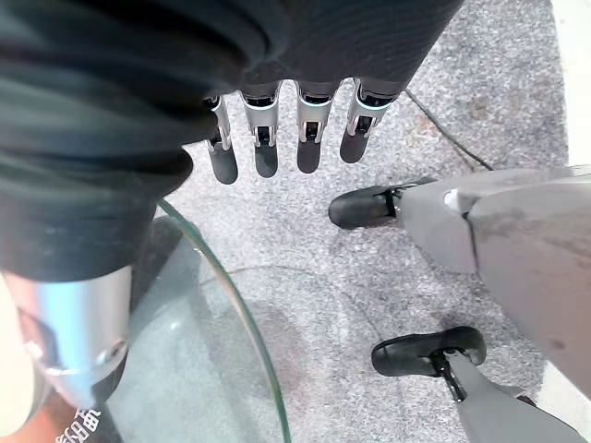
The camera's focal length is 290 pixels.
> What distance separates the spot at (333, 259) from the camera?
approx. 56.4cm
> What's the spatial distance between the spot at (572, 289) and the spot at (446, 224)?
approx. 11.2cm
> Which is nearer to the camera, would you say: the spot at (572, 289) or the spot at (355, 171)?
the spot at (572, 289)
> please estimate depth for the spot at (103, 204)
approx. 4.3cm
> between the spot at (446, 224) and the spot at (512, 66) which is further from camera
the spot at (512, 66)
